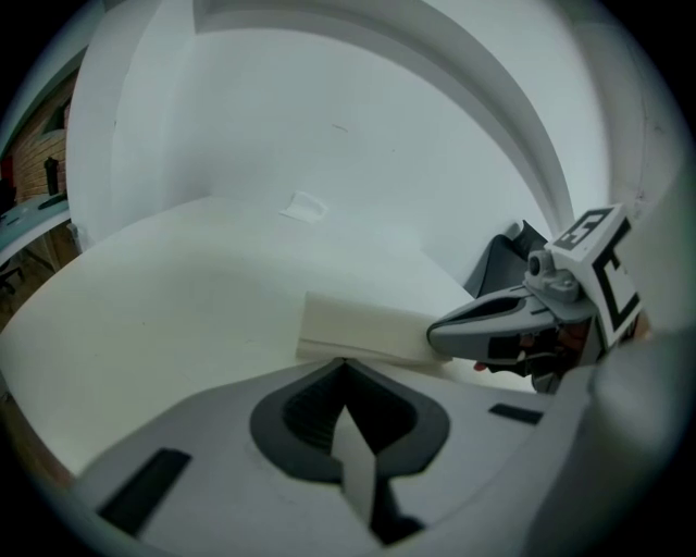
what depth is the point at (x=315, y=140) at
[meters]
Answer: It's roughly 0.378 meters from the lens.
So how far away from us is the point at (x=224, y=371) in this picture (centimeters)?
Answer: The depth is 8.8 centimeters.
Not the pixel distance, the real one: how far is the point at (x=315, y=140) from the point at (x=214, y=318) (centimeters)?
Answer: Roughly 49.6 centimeters in a straight line.
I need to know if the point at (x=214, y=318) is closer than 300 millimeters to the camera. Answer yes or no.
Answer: Yes.
